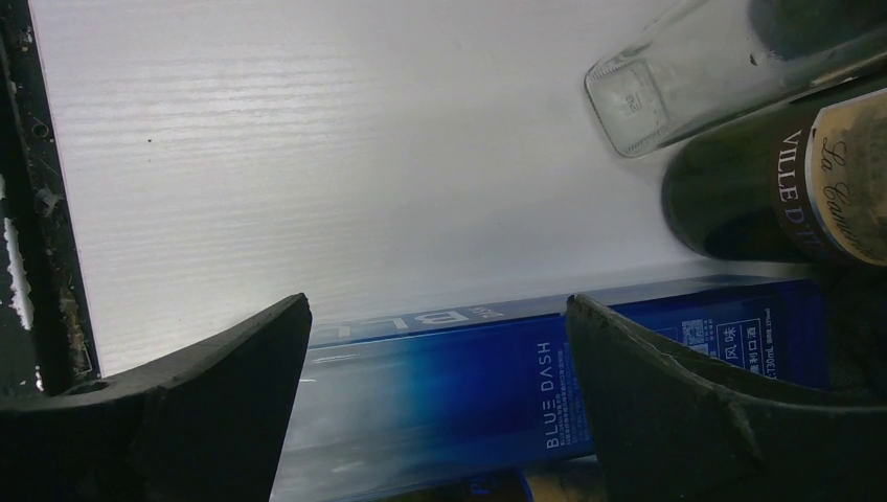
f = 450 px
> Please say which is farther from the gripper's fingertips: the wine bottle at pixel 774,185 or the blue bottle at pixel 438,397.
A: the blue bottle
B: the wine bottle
B
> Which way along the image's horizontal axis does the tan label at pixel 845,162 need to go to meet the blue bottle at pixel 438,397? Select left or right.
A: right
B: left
B
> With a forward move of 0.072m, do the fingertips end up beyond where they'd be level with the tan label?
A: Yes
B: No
A
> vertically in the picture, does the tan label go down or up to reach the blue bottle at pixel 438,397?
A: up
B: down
B
